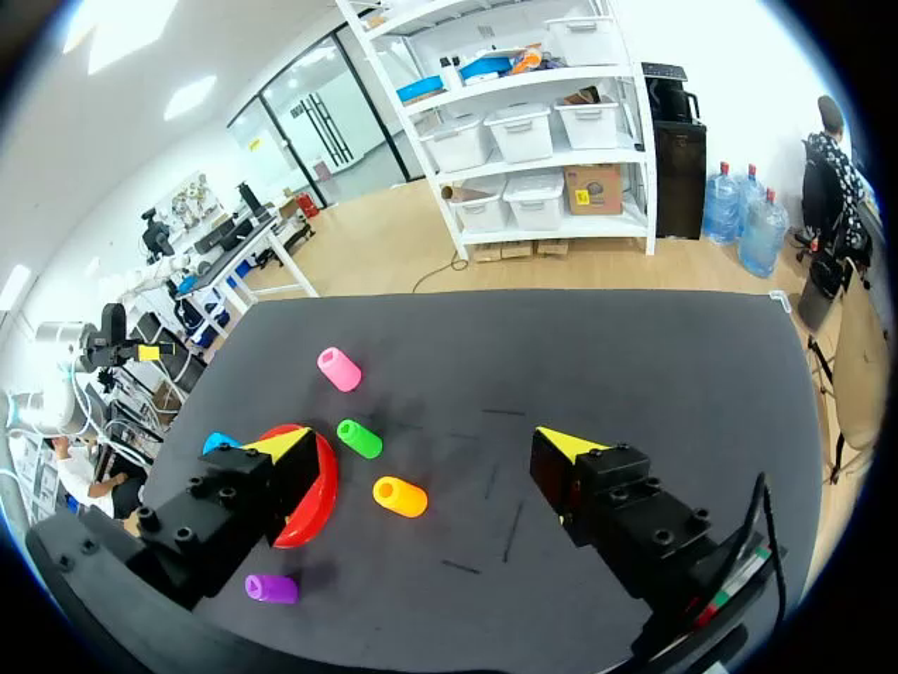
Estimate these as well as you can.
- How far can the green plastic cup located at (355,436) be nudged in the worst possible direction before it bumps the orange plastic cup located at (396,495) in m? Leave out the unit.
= 0.06
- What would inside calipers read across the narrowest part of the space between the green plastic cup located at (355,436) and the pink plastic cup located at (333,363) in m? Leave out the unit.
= 0.09
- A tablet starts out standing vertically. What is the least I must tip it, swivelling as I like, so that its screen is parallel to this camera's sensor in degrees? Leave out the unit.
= 45
